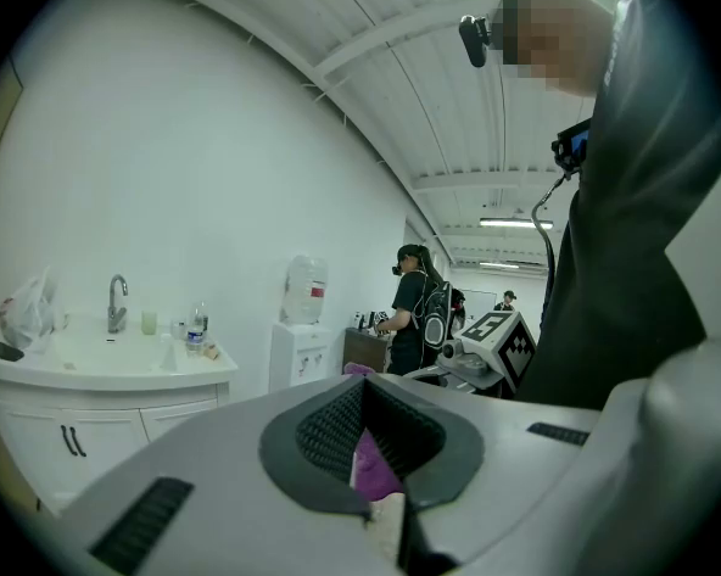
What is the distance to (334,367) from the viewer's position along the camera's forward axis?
1.797m

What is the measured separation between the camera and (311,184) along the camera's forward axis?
134.3 cm

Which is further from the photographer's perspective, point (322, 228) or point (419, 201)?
point (419, 201)

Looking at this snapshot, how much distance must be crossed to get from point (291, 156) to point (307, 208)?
0.420 m

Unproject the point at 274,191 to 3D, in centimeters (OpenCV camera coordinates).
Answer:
(-59.0, -65.7, 111.1)

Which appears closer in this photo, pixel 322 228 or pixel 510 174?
pixel 322 228

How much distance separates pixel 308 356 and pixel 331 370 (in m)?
0.748

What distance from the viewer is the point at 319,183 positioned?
140.6 centimetres

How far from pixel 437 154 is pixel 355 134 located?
1.065 metres

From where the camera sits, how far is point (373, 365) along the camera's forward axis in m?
1.649

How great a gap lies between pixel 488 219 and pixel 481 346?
3327 millimetres

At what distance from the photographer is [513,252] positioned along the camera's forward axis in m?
3.795

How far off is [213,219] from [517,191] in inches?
139.24

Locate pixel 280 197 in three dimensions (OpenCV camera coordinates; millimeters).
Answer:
(-561, -630, 1156)

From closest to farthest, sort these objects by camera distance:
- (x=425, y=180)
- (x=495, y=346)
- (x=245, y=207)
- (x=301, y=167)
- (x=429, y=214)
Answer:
(x=495, y=346) → (x=245, y=207) → (x=301, y=167) → (x=425, y=180) → (x=429, y=214)

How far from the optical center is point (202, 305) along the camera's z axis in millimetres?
799

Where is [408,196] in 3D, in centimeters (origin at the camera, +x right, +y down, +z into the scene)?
(80.3, -153.9, 283.5)

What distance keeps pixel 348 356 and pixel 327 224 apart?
4.283 feet

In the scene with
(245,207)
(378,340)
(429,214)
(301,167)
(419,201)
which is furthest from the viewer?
(429,214)

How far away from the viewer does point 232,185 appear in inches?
34.64

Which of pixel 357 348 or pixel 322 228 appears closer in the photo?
pixel 322 228

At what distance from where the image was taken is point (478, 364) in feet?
0.522

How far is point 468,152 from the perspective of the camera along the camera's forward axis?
1733 millimetres
